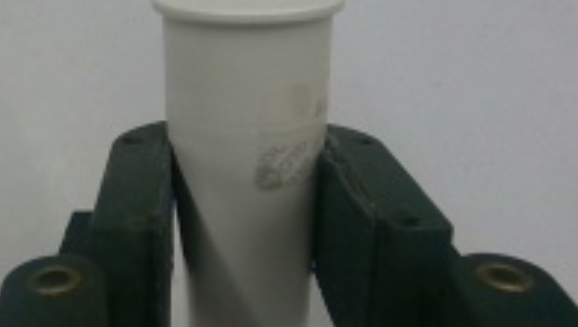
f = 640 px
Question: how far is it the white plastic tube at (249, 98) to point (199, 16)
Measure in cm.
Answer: 1.3 centimetres

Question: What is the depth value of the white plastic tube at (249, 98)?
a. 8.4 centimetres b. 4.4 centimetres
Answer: a. 8.4 centimetres

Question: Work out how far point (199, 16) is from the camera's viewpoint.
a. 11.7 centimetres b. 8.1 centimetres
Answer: b. 8.1 centimetres

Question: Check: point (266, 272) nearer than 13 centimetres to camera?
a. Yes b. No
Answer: a. Yes

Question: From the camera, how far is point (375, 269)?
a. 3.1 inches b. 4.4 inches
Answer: a. 3.1 inches

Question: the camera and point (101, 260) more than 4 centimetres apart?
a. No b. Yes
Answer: b. Yes

